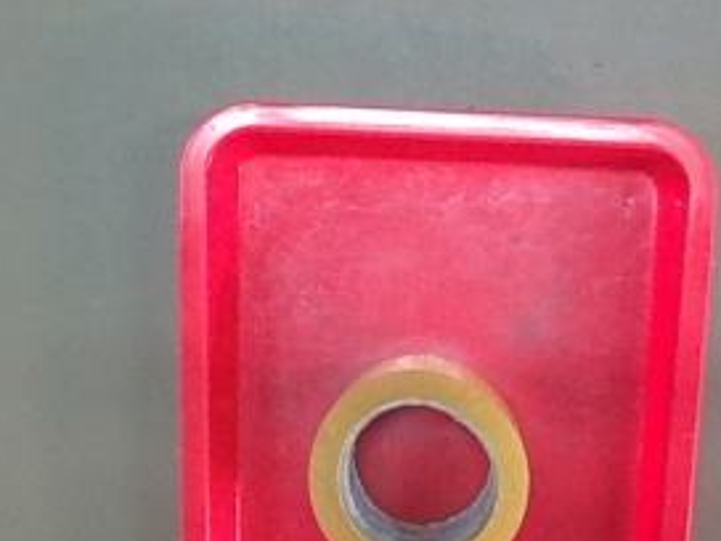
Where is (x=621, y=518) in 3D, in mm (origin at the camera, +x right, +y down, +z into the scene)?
(143, 136, 541)

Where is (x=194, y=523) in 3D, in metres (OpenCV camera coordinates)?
(-0.086, 0.133, 0.539)

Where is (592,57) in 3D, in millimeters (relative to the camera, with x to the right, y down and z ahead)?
(119, -108, 527)

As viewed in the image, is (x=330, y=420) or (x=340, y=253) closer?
(x=330, y=420)

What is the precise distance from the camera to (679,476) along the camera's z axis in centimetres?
51.0

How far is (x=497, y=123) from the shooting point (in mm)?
512

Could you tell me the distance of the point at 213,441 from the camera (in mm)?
538

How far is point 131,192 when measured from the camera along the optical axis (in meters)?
0.557

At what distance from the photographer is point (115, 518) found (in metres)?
0.570

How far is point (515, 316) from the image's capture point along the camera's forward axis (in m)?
0.540

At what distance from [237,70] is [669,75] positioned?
0.221 m

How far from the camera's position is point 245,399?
21.98 inches

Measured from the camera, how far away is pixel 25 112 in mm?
559

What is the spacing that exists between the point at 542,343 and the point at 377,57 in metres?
0.170

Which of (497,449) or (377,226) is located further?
(377,226)

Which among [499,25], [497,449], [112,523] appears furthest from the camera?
[112,523]

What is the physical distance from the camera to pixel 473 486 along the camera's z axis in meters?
0.548

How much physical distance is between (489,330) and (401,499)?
0.105 m

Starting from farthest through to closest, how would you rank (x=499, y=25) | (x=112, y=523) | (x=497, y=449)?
(x=112, y=523) > (x=499, y=25) > (x=497, y=449)

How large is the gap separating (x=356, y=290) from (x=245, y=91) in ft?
0.380

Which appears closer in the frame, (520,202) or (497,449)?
(497,449)

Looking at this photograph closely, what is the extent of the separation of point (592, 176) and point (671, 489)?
0.168m

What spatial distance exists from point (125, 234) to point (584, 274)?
24.1 cm
